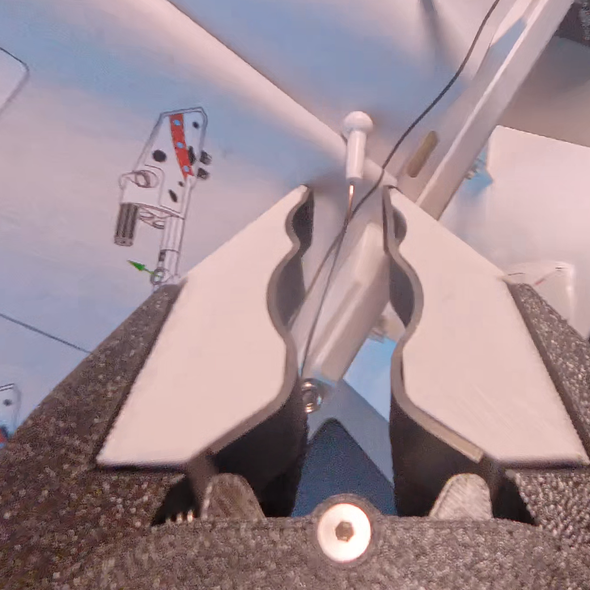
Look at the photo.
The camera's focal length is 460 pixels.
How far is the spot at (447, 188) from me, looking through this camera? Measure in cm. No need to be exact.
15 cm

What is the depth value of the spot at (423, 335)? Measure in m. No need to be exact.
0.08 m

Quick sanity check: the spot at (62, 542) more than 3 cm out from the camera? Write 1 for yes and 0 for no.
1

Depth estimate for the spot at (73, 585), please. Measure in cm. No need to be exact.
6 cm

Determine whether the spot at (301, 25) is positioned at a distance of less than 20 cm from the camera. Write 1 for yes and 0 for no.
1

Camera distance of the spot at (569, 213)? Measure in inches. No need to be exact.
11 in

